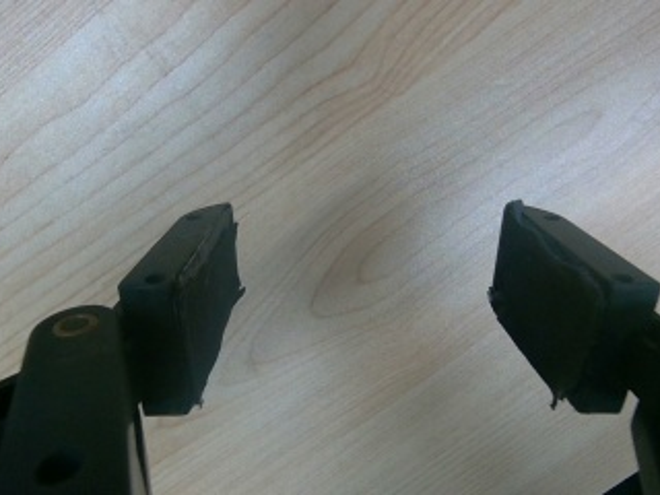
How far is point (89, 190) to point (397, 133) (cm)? about 11.4 cm
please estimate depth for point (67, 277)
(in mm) about 168 mm
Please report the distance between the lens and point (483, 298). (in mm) about 167 mm
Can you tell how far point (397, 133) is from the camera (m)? about 0.159 m
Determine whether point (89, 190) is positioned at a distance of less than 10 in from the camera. yes
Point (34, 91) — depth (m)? about 0.159 m
